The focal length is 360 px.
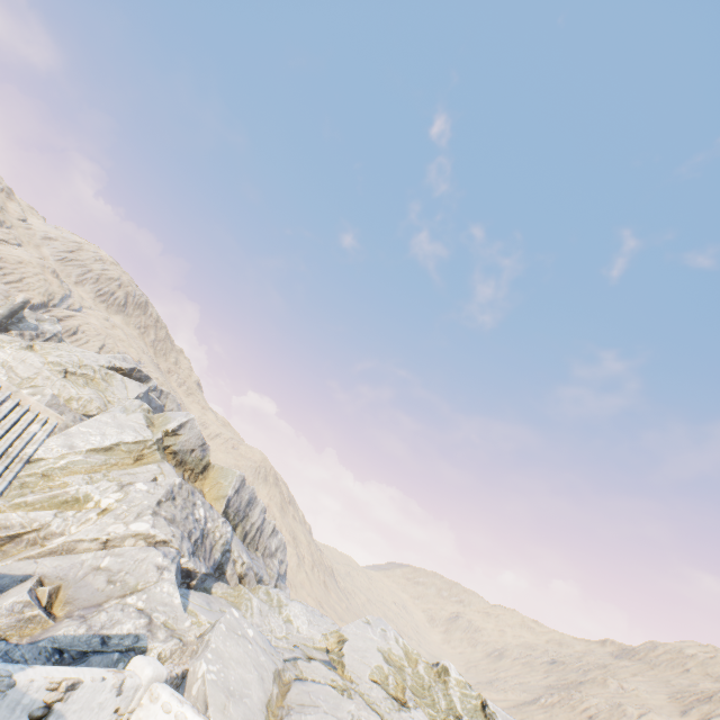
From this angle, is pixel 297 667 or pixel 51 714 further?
pixel 297 667

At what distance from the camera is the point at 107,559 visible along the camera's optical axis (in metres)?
14.1

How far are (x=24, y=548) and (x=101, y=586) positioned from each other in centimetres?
505

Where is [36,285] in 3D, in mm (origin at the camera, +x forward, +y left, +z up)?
(62000, 55703, 12884)

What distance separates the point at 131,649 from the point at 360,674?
29.0 feet

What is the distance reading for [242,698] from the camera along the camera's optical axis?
9797mm

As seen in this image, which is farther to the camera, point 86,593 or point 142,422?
point 142,422

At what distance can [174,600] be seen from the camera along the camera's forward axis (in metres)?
12.9

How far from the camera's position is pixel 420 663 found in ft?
55.7

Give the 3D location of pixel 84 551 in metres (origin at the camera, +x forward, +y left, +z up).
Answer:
(14.94, 11.41, -7.96)

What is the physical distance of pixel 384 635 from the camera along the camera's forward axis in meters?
18.4

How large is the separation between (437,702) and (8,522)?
19.2 metres

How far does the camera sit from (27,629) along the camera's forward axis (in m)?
10.9

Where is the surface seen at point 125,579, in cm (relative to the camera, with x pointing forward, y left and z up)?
(1341, 874, -819)

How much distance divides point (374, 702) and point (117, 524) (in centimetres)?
1268

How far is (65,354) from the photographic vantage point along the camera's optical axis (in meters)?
32.2

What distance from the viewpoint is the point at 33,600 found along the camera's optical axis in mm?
11359

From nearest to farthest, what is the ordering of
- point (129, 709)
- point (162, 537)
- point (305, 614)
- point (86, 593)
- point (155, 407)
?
point (129, 709) < point (86, 593) < point (162, 537) < point (305, 614) < point (155, 407)

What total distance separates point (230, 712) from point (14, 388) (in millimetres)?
9344

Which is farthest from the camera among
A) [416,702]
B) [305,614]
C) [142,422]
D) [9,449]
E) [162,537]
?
[142,422]

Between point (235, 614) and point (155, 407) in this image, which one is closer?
point (235, 614)

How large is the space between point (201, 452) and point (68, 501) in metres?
12.7

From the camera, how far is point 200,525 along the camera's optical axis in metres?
21.0
